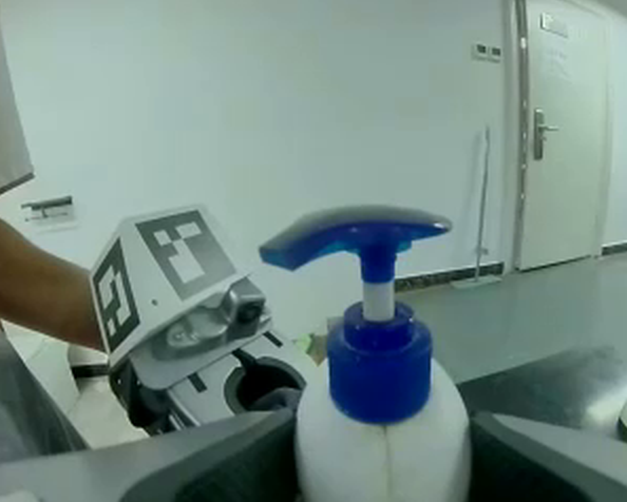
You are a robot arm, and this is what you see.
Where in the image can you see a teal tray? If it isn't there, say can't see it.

can't see it

How far does point column 530, row 211 lie from the point of view of this shot? A rough figure will do.

Approximately 1.8 metres

Please estimate how far the white soap dispenser at column 383, row 496 lies from point column 543, row 349. A rough figure will do. If it isn't there, say can't see it.

Approximately 1.7 metres

Straight-line distance, point column 490, row 275 to point column 368, row 74? A rough figure will do.

Approximately 1.5 metres

